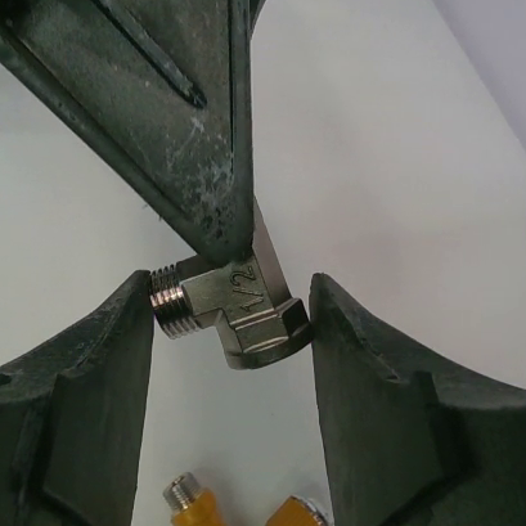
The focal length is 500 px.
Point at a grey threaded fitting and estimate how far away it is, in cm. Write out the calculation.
Pixel: (180, 494)
Endpoints: (167, 502), (197, 482)
Size in the image = sqrt((197 - 167)^2 + (502 - 482)^2) = 36 px
Actual size ≈ 2.0 cm
Depth = focal length * actual size / size in the image = 500 * 2.0 / 36 = 27.8 cm
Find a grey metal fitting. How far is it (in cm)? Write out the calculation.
Pixel: (243, 299)
Endpoints: (164, 332), (283, 276)
Size in the image = sqrt((283 - 164)^2 + (332 - 276)^2) = 132 px
Actual size ≈ 3.6 cm
Depth = focal length * actual size / size in the image = 500 * 3.6 / 132 = 13.6 cm
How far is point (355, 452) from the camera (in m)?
0.092
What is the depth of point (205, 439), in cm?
32.2
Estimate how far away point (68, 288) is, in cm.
33.2
